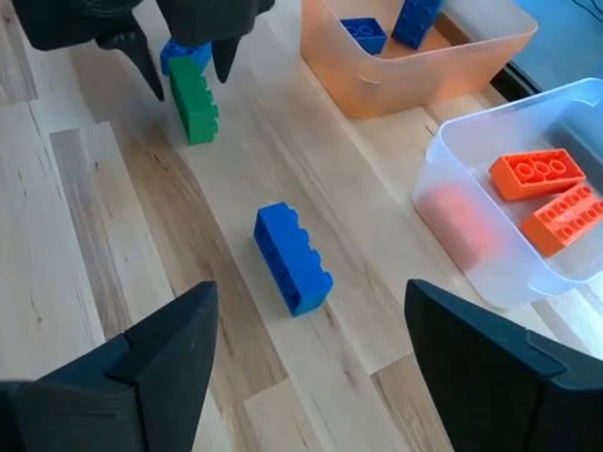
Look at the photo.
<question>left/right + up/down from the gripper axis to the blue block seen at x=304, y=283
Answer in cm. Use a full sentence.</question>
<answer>The sideways and vertical offset from the gripper's axis to the blue block seen at x=304, y=283 is 0.4 centimeters right and 5.6 centimeters down.</answer>
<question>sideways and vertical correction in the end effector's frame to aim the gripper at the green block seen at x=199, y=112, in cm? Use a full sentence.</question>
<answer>The alignment correction needed for the green block seen at x=199, y=112 in the tool frame is 6.8 centimeters left and 3.0 centimeters up.</answer>
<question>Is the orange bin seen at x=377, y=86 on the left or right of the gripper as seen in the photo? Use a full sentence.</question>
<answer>With the gripper as reference, the orange bin seen at x=377, y=86 sits to the right.</answer>
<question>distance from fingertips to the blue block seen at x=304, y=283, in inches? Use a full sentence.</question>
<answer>The distance separating the blue block seen at x=304, y=283 from the fingertips is 4.9 inches.</answer>
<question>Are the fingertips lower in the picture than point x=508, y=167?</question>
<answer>Yes.</answer>
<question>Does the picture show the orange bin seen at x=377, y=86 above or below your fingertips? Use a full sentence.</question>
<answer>The orange bin seen at x=377, y=86 appears above the fingertips in the picture.</answer>
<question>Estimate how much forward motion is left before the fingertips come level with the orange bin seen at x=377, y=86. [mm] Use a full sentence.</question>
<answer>Ignoring sideways offset, the orange bin seen at x=377, y=86 is ahead of the fingertips along the approach axis by 241 millimeters.</answer>
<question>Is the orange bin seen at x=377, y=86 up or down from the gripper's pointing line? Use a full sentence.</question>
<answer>In the tool frame, pointing straight at the orange bin seen at x=377, y=86 requires the gripper to move up.</answer>
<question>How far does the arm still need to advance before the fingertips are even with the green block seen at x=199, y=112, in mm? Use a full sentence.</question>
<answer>The approach depth from the fingertips to the green block seen at x=199, y=112 is about 206 millimeters.</answer>
